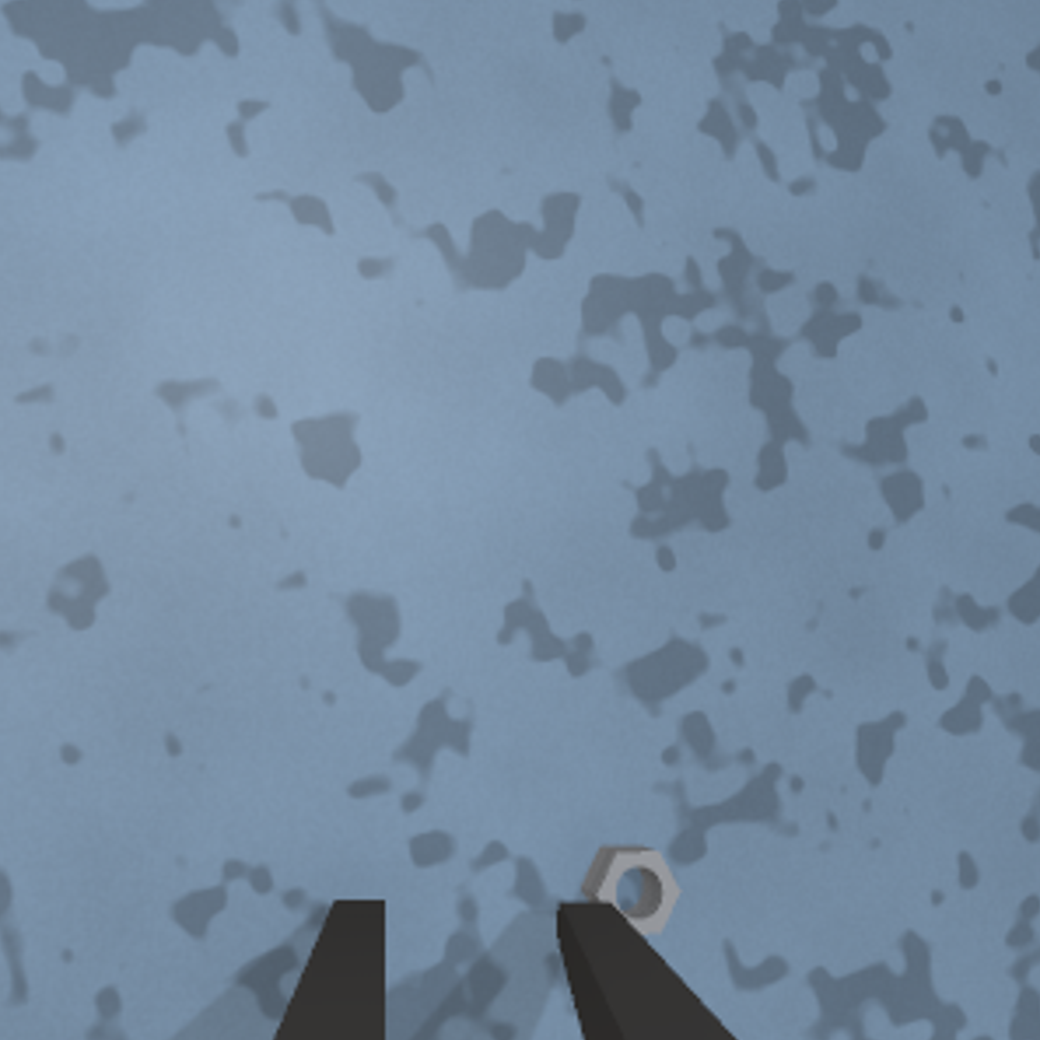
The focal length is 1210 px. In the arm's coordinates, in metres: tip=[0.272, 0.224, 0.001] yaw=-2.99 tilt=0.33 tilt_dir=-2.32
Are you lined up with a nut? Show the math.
Nut: pixel (653, 894)
Going straight down, the gripper lands at: (458, 911)
Error right in the image ~ 0.024 m
Error up in the image ~ 0.001 m
Image right, in the arm's axes = (cos(yaw), sin(yaw)) = (cos(-2.99), sin(-2.99)) = (-0.989, -0.151)
Image up, in the arm's axes = (-sin(yaw), cos(yaw)) = (0.151, -0.989)
Move = error right * image right + error up * image up = 0.024 * (-0.989, -0.151) + 0.001 * (0.151, -0.989) = (-0.024, -0.005) m
New position = tip + move = (0.272, 0.224) + (-0.024, -0.005) = (0.248, 0.219) m
Distance to move = sqrt((-0.024)**2 + (-0.005)**2) = 0.025 m
Lined up (within 0.02 m)? 0.025 >= 0.02, so no
